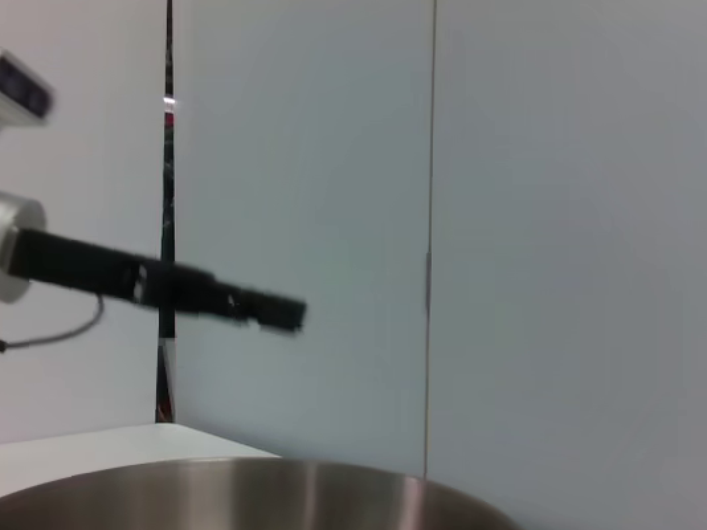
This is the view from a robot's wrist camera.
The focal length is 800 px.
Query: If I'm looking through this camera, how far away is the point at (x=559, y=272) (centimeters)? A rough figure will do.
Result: 57 centimeters.
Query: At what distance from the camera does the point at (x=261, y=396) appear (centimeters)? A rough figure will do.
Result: 81 centimeters.
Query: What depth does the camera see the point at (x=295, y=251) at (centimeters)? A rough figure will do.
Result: 77 centimeters.
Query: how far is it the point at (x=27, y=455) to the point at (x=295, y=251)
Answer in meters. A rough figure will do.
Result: 0.32 meters.
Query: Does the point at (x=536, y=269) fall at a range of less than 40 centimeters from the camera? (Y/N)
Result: N.
